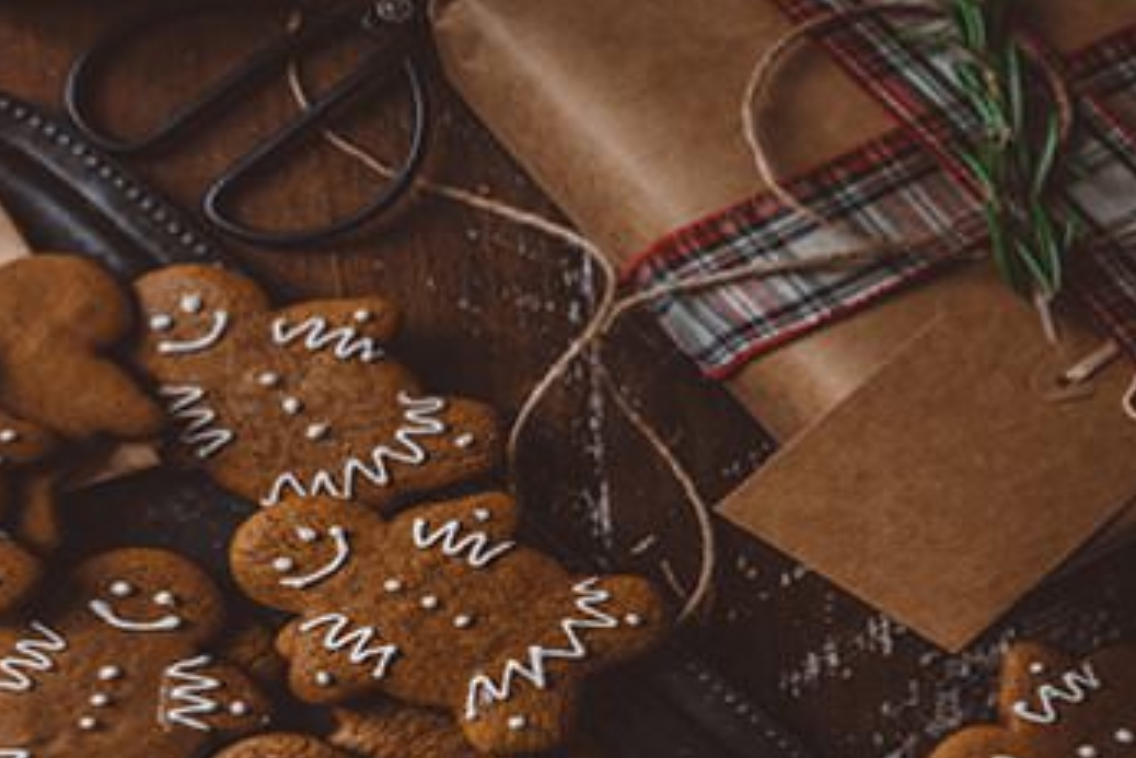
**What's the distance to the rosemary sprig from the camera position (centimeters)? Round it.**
About 62 centimeters.

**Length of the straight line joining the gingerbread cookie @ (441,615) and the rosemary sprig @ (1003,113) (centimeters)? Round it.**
About 16 centimeters.

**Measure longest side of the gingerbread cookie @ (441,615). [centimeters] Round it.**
About 9 centimeters.

